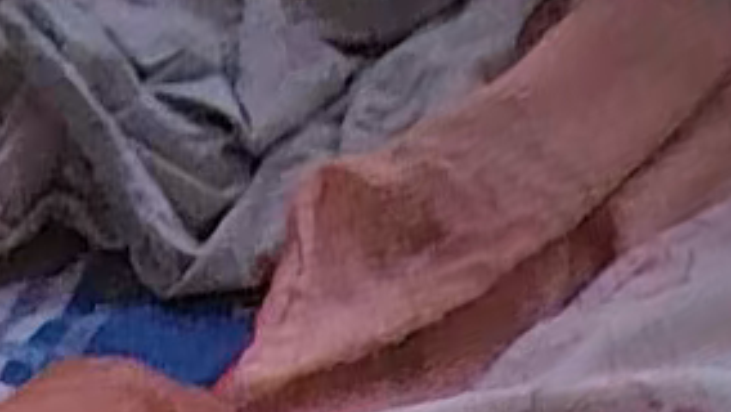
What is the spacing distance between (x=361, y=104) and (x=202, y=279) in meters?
0.10

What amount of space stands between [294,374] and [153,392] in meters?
0.07

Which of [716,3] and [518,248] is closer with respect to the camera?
[518,248]

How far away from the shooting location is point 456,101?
1.767 ft

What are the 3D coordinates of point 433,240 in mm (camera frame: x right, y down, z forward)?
(24, 12, 512)

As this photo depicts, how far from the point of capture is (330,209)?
1.677 feet

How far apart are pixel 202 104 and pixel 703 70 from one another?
0.20m

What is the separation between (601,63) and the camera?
544 millimetres

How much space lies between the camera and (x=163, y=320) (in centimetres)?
51.9

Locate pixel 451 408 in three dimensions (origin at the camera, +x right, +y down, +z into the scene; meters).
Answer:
(0.027, 0.063, 0.458)

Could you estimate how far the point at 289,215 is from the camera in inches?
20.29

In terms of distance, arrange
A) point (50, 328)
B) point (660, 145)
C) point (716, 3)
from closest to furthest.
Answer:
1. point (50, 328)
2. point (660, 145)
3. point (716, 3)

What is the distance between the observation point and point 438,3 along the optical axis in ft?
2.08

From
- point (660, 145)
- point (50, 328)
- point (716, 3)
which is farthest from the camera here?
point (716, 3)

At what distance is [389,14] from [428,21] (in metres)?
0.02

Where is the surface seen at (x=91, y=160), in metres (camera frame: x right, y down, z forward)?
(-0.100, -0.016, 0.525)

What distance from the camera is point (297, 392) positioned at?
1.584 feet

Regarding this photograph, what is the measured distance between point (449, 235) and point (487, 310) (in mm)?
30

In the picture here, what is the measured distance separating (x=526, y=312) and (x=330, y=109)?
0.12 m

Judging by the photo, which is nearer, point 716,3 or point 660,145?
point 660,145

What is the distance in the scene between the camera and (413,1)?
633 mm

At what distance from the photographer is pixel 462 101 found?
53.9 cm

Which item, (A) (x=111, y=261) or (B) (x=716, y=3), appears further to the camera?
(B) (x=716, y=3)
